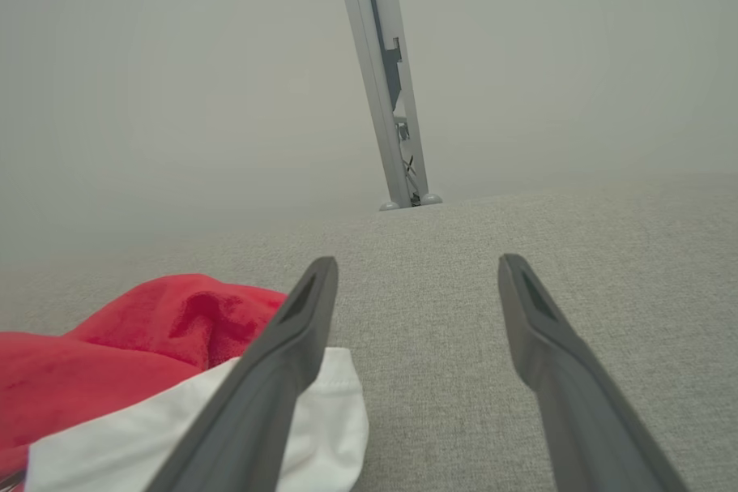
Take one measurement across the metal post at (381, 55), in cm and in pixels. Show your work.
Actual size ~ 7.6 cm
Opposite edges: (358, 60), (408, 51)
Size in pixels = sqrt((408 - 358)**2 + (60 - 51)**2) = 51 px
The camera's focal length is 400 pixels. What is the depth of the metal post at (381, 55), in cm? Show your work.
Depth = focal length * actual size / size in pixels = 400 * 7.6 / 51 = 59.6 cm
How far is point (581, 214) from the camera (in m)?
0.344
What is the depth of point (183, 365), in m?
0.187
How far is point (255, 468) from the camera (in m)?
0.060
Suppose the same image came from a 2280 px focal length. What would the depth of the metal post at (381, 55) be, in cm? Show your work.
Depth = focal length * actual size / size in pixels = 2280 * 7.6 / 51 = 339.8 cm
